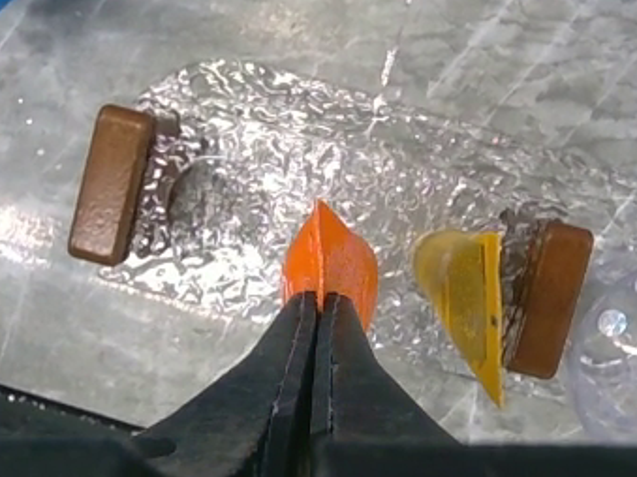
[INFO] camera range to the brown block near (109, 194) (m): 0.275
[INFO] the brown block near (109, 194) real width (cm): 2.1
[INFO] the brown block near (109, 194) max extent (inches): 2.3
